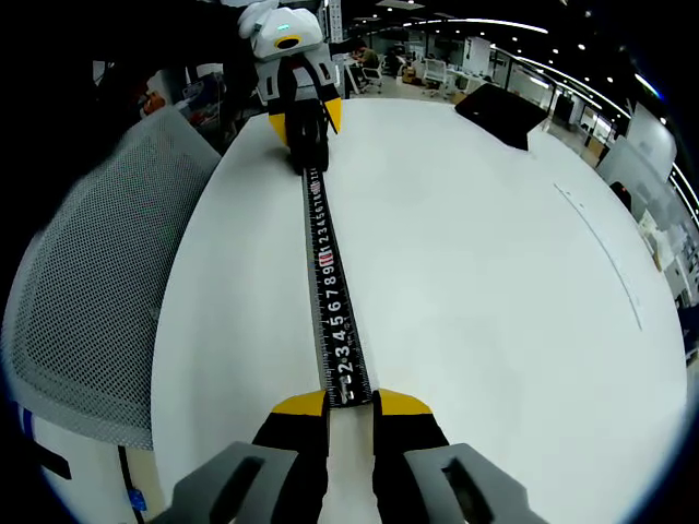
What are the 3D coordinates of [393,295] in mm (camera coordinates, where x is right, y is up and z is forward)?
(30, -13, 165)

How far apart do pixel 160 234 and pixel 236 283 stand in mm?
163

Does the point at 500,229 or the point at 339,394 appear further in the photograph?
the point at 500,229

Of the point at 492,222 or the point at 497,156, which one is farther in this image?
the point at 497,156

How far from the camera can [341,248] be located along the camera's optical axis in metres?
0.190

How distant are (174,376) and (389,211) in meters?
0.239

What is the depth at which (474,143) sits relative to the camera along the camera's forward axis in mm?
321

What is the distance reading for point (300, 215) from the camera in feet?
0.702

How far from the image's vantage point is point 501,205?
0.223 m

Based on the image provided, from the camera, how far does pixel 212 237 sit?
206 millimetres

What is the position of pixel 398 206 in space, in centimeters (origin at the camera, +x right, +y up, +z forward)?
(4.6, 6.9, 21.7)

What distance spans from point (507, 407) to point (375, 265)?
148mm

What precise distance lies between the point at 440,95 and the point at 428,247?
437.8 centimetres

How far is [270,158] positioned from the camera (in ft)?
0.959

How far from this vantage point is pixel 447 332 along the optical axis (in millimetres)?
147

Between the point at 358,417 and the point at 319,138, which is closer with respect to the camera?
the point at 358,417

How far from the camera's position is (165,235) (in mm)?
221

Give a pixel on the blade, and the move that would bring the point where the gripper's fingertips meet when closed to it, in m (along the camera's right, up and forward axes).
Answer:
(329, 295), offset (-0.019, 0.049, 0.031)
